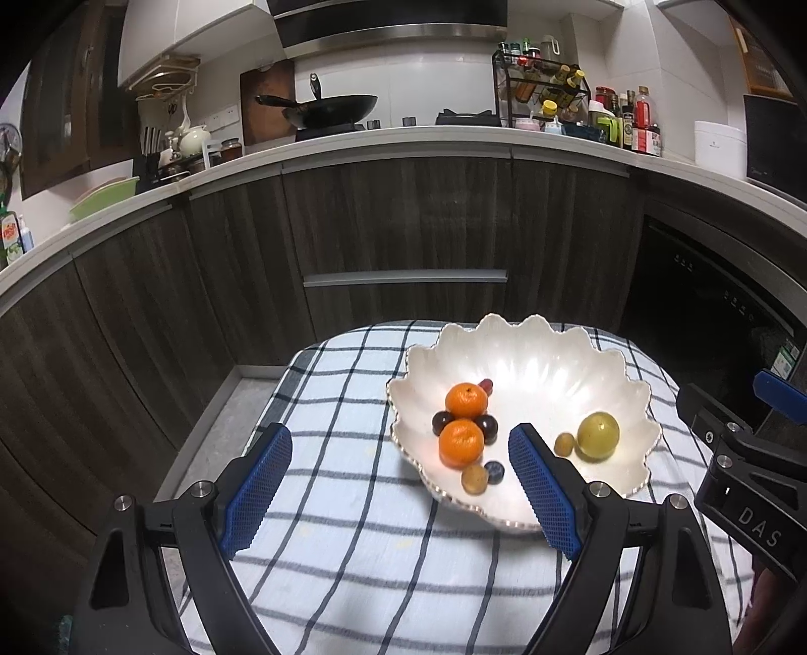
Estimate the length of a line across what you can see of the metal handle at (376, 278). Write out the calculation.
Actual size ≈ 58.2 cm
Edges: (303, 280), (506, 275)
Size in the image = √((506 - 303)² + (280 - 275)²) = 203 px
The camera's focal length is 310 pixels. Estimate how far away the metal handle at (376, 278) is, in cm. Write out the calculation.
Depth = focal length · actual size / size in the image = 310 · 58.2 / 203 = 88.9 cm
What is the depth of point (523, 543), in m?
0.214
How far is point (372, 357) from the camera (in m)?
0.441
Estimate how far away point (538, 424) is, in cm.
31.5
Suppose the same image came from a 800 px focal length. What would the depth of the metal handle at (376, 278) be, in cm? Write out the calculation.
Depth = focal length · actual size / size in the image = 800 · 58.2 / 203 = 229.4 cm
